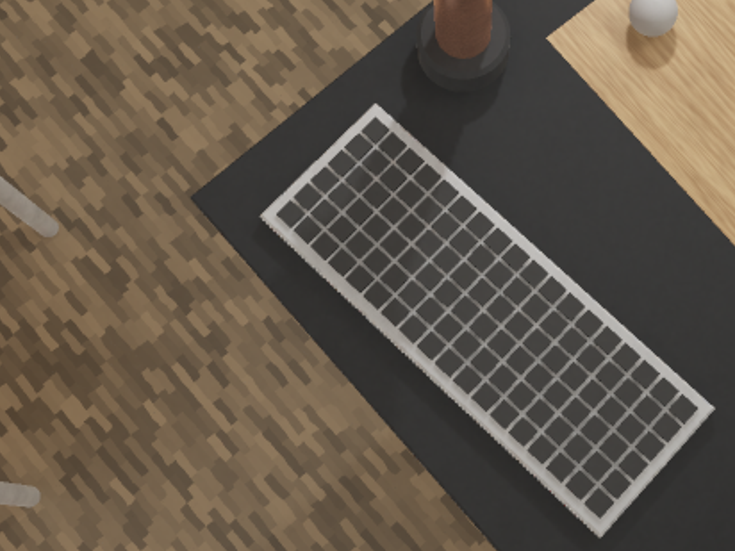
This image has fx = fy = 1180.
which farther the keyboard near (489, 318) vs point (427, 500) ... Point (427, 500)
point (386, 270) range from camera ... 36 inches
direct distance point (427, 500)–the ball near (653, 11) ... 35 inches
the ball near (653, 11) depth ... 36 inches
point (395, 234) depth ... 36 inches
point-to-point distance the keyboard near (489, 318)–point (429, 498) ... 30 inches
